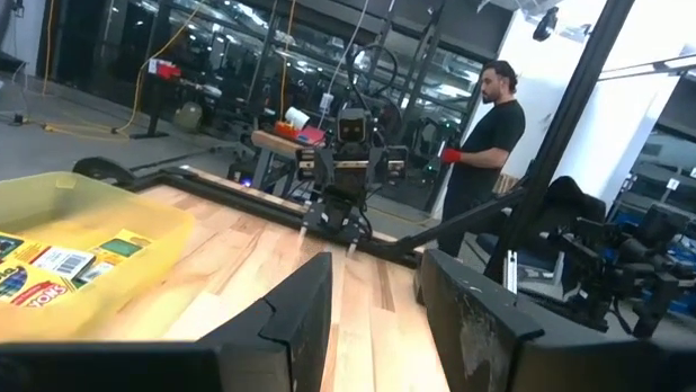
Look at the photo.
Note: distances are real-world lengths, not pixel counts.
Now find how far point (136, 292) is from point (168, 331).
6.6 cm.
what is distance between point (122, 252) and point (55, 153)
335.4 cm.
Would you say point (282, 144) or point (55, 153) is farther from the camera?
Point (55, 153).
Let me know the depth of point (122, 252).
43.9 cm.
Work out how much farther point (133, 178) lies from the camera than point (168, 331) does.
28.9 cm.
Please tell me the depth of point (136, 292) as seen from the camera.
39.1 cm.
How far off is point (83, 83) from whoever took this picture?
461.9 cm.
